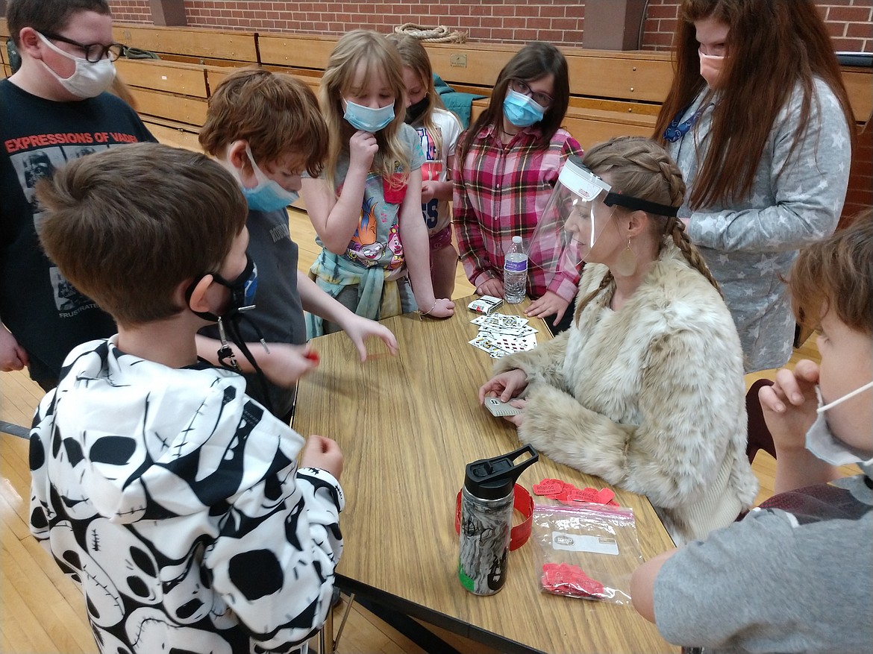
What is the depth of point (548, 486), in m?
1.229
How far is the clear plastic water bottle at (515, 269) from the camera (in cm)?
215.6
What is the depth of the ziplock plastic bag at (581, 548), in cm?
108.6
